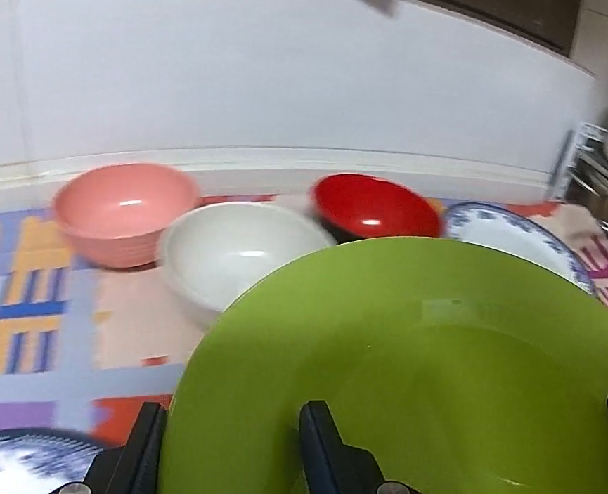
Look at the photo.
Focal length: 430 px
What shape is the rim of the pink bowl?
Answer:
Round, like a circle
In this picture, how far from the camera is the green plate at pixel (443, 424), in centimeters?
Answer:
14.0
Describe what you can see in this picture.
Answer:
A green plate is right by the dark gripper fingers, with pink, white and red bowls and blue-patterned white dishes around it on a colorful patterned surface in front of a white wall.
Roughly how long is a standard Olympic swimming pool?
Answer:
An Olympic swimming pool is 50 meters long.
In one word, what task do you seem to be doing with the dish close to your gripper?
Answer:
Grasping
